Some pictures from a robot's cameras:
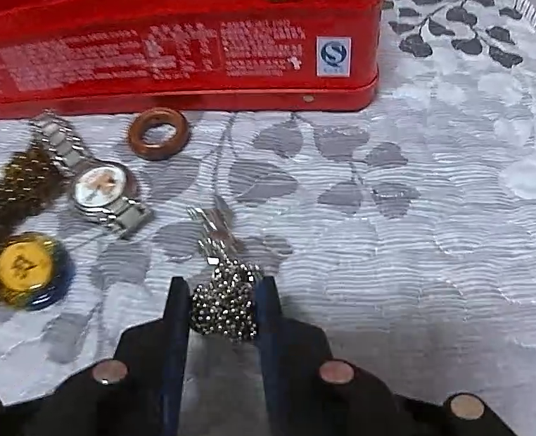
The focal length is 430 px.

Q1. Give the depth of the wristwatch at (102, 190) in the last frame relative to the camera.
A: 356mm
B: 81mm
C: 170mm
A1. C

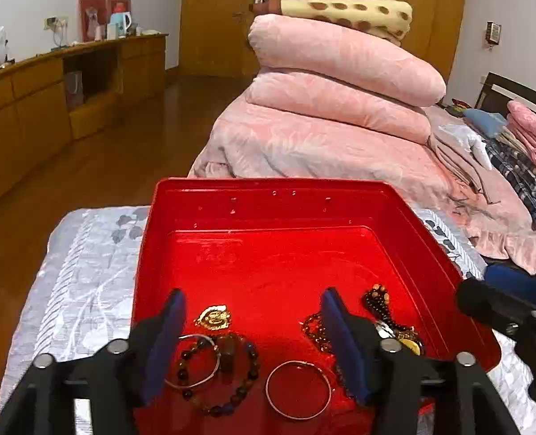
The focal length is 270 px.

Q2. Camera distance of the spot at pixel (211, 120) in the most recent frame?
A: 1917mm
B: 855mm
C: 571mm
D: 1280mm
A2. A

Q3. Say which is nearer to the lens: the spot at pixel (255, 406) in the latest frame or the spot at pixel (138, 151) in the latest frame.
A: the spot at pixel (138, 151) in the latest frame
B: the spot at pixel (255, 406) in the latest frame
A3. B

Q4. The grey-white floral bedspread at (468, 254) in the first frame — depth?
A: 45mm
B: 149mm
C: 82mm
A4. B

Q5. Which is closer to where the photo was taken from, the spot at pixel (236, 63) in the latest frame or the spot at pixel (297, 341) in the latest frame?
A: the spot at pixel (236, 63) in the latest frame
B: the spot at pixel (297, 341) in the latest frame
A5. B

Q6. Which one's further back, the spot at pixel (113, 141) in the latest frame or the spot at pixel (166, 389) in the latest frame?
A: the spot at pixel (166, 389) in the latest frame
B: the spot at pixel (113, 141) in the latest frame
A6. B

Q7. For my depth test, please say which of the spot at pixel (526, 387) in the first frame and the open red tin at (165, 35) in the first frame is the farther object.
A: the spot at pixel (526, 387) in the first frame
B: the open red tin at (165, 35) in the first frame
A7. B

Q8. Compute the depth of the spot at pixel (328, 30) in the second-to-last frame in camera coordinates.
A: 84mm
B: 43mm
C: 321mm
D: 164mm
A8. D

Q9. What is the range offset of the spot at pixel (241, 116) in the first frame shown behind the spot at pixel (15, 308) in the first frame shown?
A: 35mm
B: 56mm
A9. B

